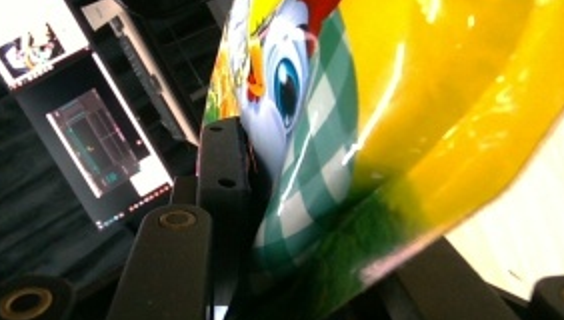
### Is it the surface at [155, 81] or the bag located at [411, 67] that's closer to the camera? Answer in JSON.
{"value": "bag located at [411, 67]"}

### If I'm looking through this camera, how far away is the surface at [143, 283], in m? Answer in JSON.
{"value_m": 0.062}

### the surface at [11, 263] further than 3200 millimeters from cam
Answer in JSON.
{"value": false}

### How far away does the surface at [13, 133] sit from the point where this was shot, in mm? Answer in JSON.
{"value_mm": 2166}

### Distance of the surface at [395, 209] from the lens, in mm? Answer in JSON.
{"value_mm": 58}

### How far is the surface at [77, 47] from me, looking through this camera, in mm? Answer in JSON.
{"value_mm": 1675}

